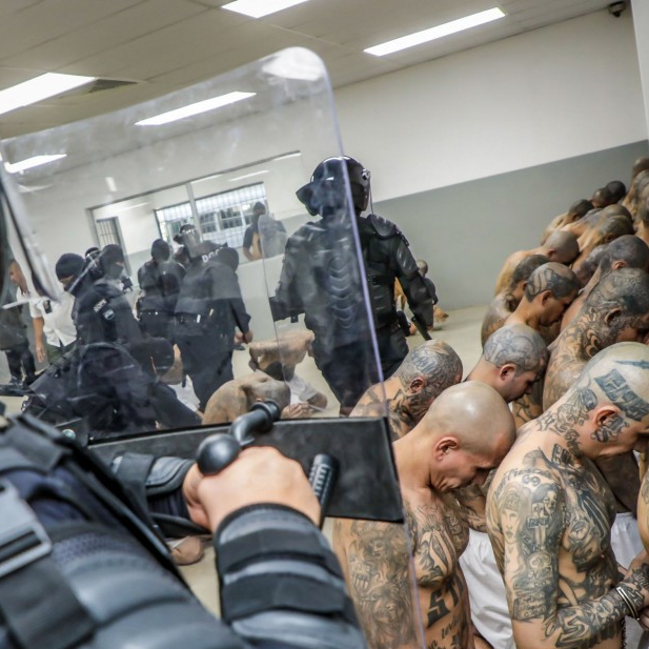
* **the black riot helmet at column 336, row 186 camera range:** 3.86 m
* **nearest pick (the surface at column 232, row 607, the surface at column 245, row 367):** The surface at column 232, row 607
* **nearer the camera, the surface at column 92, row 552 or the surface at column 54, row 153:** The surface at column 92, row 552
* **the surface at column 54, row 153–the black riot helmet at column 336, row 186 distance:** 1.44 m
* **Euclidean distance the surface at column 92, row 552 to the surface at column 232, row 607:** 0.42 m
